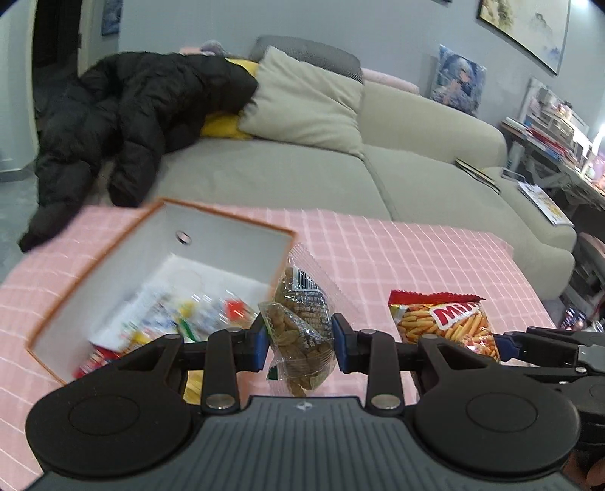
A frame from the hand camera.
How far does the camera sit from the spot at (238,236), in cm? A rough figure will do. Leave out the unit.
38

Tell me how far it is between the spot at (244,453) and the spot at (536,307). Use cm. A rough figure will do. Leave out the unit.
71

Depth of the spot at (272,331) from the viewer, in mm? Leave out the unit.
131

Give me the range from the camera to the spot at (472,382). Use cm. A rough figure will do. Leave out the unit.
6

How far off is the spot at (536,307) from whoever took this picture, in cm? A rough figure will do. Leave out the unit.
48

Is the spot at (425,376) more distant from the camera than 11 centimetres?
nope

